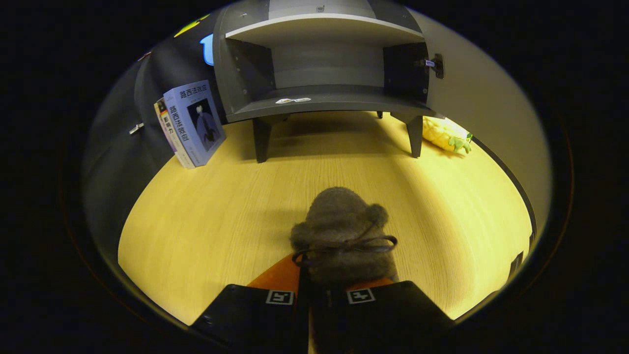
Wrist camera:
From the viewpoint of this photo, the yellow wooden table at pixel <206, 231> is 7.5 in away.
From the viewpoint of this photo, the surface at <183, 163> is 11.7 in away.
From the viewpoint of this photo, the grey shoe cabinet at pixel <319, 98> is 8.4 in away.
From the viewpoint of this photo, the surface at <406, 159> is 11.2 in away.
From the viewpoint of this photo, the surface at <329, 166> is 11.1 in away.
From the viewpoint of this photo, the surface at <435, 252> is 5.6 in away.
